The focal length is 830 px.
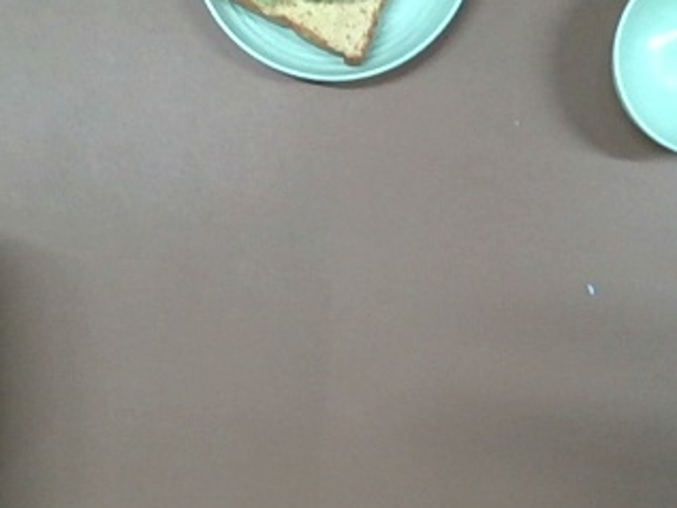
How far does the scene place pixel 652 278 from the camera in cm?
60.1

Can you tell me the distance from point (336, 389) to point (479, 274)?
136 millimetres

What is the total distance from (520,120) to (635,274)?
0.140m

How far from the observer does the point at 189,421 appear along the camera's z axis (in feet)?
2.040

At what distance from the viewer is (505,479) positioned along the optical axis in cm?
61.5

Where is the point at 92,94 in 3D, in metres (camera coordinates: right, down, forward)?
(-0.179, -0.116, 0.608)

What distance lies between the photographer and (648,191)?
59.6cm

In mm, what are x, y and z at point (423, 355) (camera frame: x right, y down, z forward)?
(63, 75, 611)

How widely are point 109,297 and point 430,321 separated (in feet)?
0.783

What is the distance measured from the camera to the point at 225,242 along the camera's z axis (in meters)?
0.611

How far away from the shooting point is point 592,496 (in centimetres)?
61.3

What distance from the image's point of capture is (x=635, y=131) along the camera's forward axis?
1.951 ft

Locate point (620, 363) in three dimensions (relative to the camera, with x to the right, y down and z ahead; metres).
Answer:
(0.208, 0.081, 0.606)

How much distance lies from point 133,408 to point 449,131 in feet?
1.026

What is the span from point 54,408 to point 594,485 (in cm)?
41.1

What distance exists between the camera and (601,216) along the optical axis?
599 mm

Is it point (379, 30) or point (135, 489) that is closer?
point (379, 30)

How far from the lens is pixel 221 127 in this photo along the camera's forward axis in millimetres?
606

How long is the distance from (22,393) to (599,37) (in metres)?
0.500
